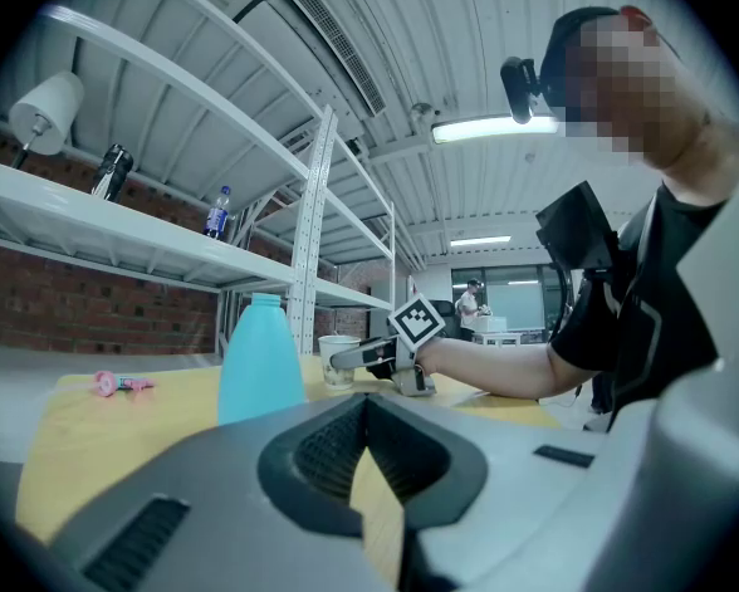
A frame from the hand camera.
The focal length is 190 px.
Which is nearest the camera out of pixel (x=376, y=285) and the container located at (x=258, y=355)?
container located at (x=258, y=355)
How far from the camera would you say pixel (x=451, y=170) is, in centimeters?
217.9
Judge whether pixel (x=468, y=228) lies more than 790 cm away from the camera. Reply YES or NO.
NO
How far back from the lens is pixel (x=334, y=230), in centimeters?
114.1
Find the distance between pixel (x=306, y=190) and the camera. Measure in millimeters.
652
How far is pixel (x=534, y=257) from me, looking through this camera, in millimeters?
4139
